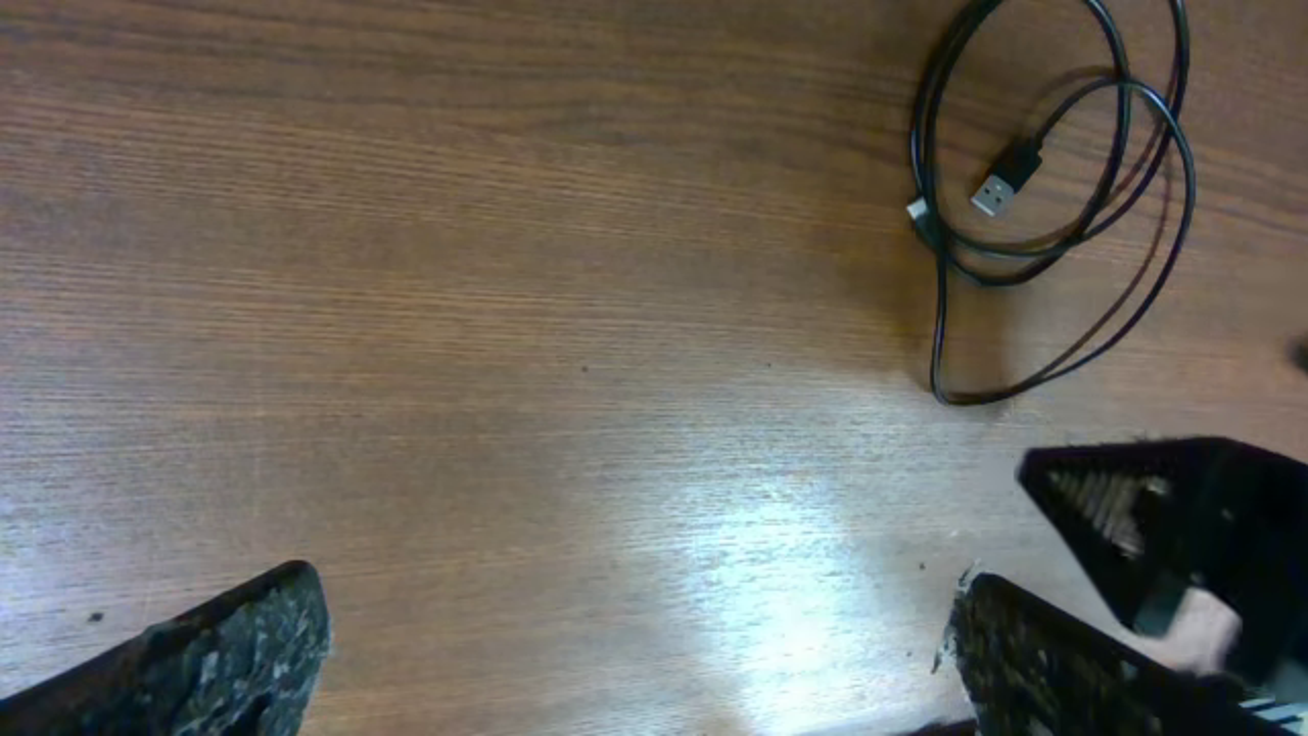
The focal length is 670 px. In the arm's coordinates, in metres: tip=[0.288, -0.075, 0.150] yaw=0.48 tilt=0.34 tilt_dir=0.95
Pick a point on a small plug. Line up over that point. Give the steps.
Small plug: at (1018, 162)
Spot straight below the gripper: (518, 332)
Offset right in the image ≈ 0.212 m
Offset up in the image ≈ 0.062 m
Image right, in the arm's axes = (cos(yaw), sin(yaw)) = (cos(0.48), sin(0.48)) = (0.887, 0.462)
Image up, in the arm's axes = (-sin(yaw), cos(yaw)) = (-0.462, 0.887)
Move = offset right × image right + offset up × image up = 0.212 × (0.887, 0.462) + 0.062 × (-0.462, 0.887) = (0.159, 0.153) m
Target = tip + move = (0.288, -0.075) + (0.159, 0.153) = (0.447, 0.078) m
Distance to move = √(0.159² + 0.153²) = 0.221 m
Lined up to begin with (within 0.02 m)? 0.221 ≥ 0.02, so no
